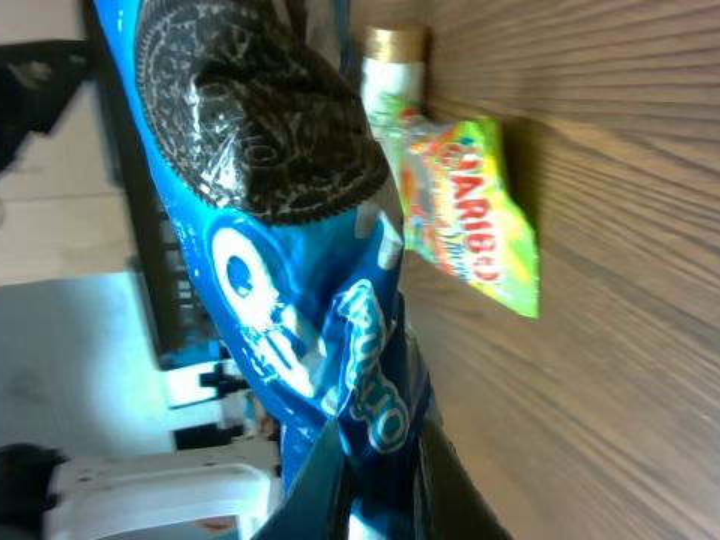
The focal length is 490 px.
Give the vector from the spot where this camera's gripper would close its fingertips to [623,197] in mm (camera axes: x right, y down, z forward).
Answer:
(132, -72, 150)

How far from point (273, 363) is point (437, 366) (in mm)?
418

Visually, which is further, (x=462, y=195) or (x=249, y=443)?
(x=249, y=443)

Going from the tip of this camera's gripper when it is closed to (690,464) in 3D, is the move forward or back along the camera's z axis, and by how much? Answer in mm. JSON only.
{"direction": "forward", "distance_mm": 133}

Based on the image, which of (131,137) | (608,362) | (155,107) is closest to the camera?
(155,107)

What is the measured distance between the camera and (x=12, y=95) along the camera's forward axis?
0.28 meters

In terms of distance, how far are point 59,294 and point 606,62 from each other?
3167 mm

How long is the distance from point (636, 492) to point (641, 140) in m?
0.19

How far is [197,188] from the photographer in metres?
0.08

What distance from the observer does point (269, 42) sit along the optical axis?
0.08 m

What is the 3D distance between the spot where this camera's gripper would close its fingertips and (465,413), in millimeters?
375

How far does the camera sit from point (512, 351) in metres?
0.36

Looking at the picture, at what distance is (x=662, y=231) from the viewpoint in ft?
0.74

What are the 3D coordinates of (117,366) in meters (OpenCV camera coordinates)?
(-1.465, 0.586, 3.011)

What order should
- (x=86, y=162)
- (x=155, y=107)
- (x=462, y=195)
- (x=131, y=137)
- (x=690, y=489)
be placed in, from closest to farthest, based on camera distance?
1. (x=155, y=107)
2. (x=690, y=489)
3. (x=462, y=195)
4. (x=131, y=137)
5. (x=86, y=162)

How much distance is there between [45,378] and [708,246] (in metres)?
3.43

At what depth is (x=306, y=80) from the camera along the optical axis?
0.08 m

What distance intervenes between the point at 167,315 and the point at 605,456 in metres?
0.47

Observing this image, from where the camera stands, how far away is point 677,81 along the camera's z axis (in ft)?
0.68

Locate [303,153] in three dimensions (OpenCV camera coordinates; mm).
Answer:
(-9, -19, 78)

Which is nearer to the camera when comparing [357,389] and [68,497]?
[357,389]

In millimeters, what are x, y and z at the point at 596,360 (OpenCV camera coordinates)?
(139, 53, 278)

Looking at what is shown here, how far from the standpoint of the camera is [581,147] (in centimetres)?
26.7

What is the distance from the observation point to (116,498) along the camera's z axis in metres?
0.43

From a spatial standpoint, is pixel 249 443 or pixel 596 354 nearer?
pixel 596 354

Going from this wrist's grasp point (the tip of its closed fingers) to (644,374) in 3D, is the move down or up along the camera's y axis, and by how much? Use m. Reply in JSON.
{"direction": "down", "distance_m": 0.020}

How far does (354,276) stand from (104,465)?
0.47 meters
